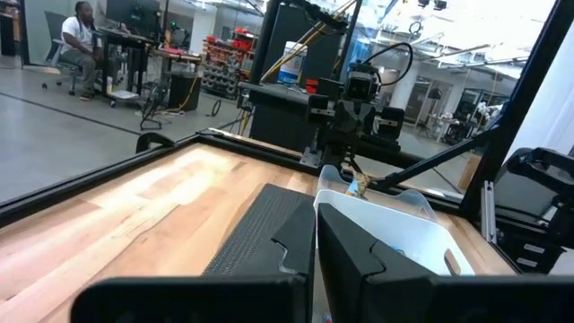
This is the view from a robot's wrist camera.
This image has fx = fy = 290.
Of the surface at (185, 17) and the surface at (45, 147), the lower depth value goes to the surface at (45, 147).
The distance separating the surface at (185, 17) and the surface at (45, 147) is roughly 2.58 meters.
Of the two, the surface at (524, 105) and the surface at (15, 172), the one nearest the camera is the surface at (524, 105).
